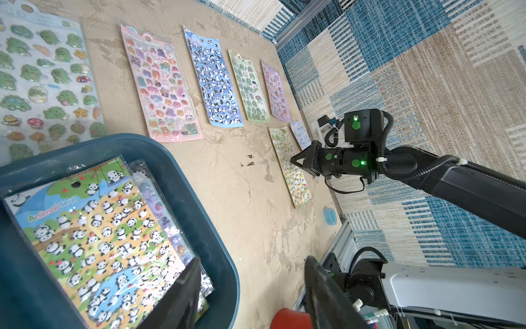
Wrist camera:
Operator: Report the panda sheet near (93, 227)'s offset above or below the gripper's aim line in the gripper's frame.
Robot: Go 65mm down.
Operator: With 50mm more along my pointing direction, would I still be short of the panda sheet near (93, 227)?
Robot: yes
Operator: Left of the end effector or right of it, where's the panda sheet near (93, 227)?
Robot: Should be left.
